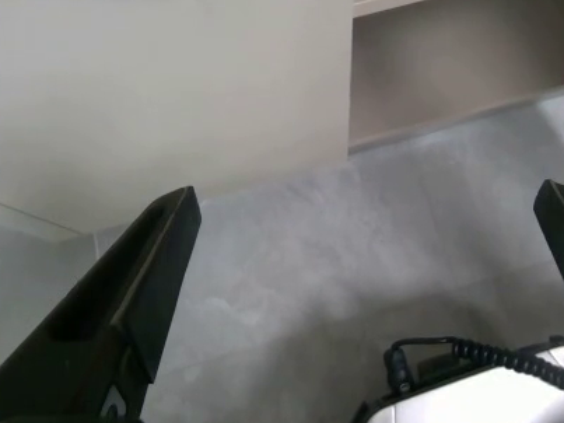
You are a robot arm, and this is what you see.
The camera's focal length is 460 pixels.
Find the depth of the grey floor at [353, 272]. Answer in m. The grey floor at [353, 272] sits about 0.719 metres away.
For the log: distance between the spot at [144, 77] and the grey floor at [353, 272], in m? Looks like 0.454 metres.
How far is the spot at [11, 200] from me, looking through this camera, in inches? Close to 20.5 inches.
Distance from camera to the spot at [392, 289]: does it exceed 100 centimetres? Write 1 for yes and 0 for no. 0
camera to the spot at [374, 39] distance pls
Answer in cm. I'd say 65.1 centimetres.
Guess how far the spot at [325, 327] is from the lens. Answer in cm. Depth: 70.5 centimetres.
